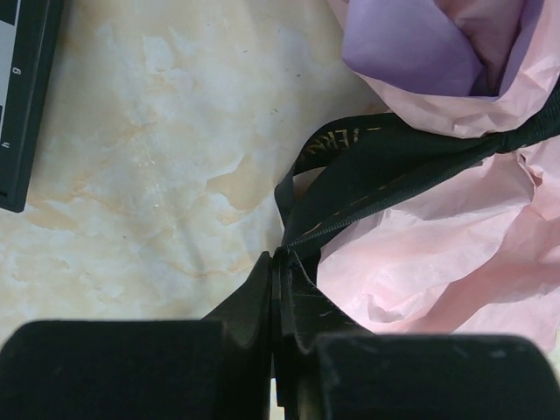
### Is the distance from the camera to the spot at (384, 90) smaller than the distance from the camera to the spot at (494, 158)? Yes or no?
yes

